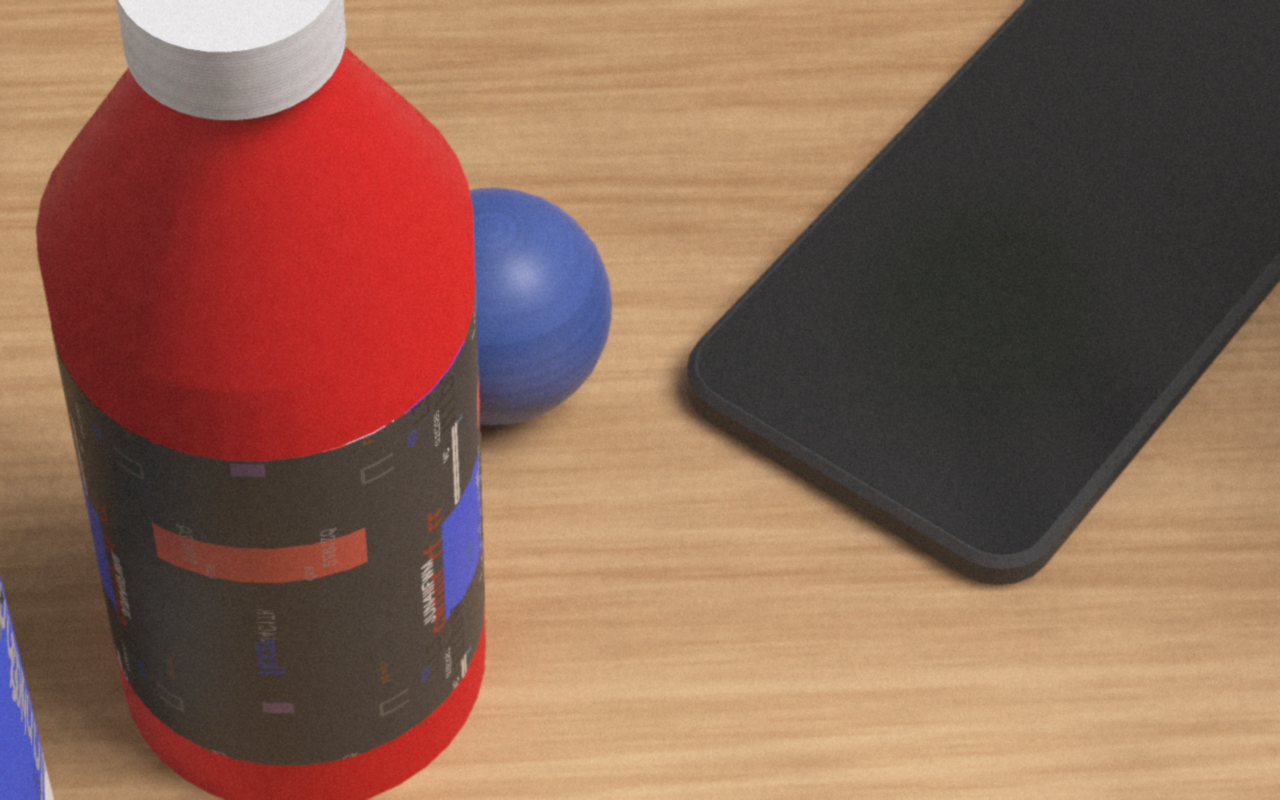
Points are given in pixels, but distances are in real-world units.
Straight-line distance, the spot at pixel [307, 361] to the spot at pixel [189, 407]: 2 centimetres.
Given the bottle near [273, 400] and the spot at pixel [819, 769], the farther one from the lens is the spot at pixel [819, 769].
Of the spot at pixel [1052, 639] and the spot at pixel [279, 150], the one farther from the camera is the spot at pixel [1052, 639].
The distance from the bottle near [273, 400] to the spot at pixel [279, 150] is 4 centimetres.
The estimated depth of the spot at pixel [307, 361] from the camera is 44 centimetres.
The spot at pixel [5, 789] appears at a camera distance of 46 centimetres.
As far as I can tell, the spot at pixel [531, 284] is 55 centimetres from the camera.
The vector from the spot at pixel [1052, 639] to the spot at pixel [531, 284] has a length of 11 centimetres.
